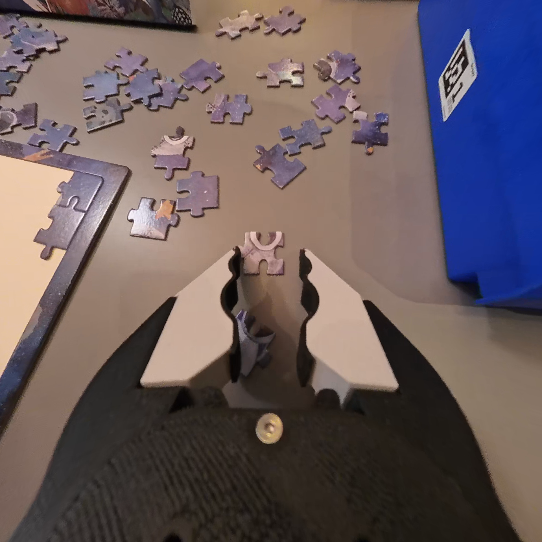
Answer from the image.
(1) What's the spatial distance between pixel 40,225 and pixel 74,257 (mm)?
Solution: 42 millimetres
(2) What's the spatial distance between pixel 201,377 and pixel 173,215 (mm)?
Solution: 136 millimetres
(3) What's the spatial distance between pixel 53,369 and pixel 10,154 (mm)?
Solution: 183 millimetres
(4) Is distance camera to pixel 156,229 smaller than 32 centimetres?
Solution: Yes
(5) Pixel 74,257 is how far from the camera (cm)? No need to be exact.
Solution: 16 centimetres
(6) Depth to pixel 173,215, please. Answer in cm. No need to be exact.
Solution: 17 centimetres
